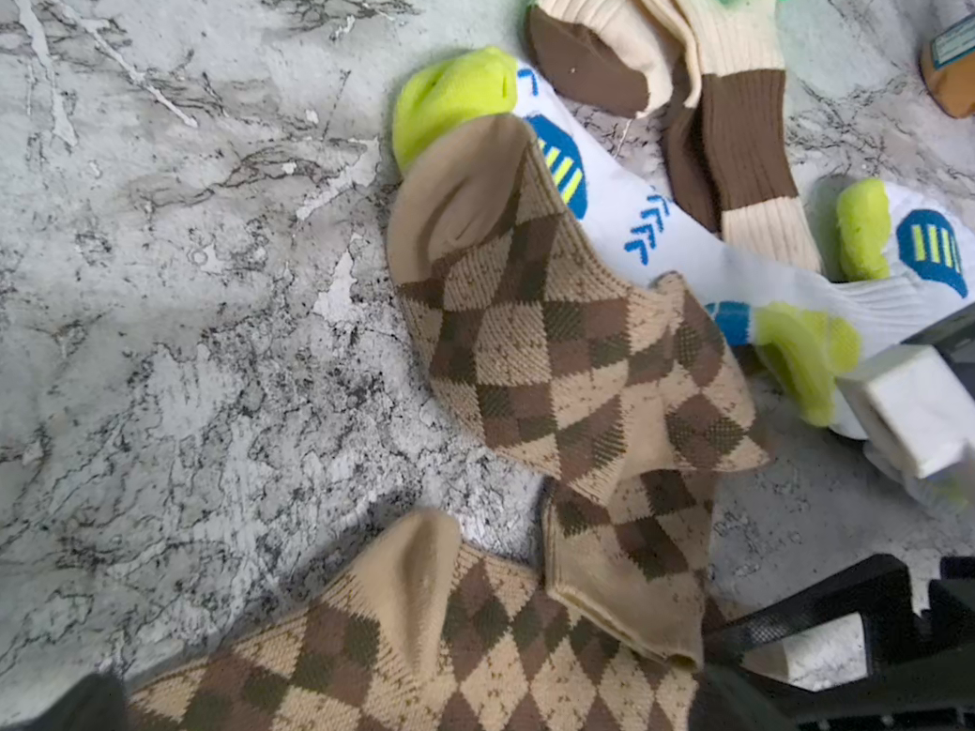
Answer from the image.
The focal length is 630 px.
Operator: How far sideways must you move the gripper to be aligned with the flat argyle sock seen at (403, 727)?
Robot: 0.2 centimeters to the right, more or less.
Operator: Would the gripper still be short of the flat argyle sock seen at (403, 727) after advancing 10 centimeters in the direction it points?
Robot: no
